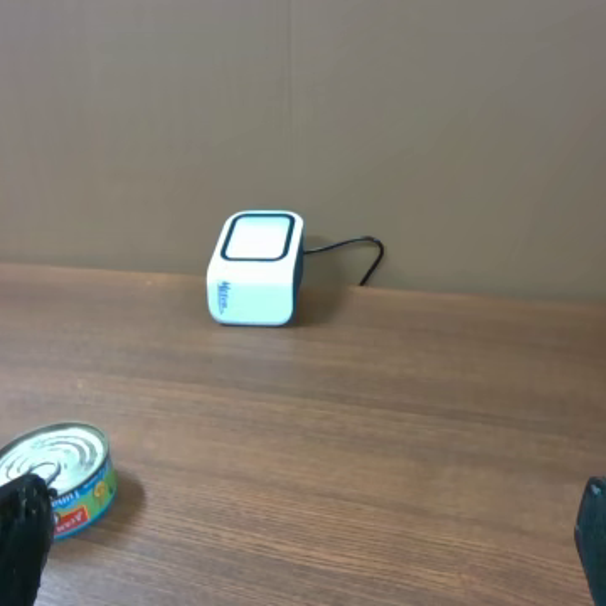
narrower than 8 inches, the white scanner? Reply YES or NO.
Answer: YES.
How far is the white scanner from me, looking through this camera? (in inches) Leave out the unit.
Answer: 21.6
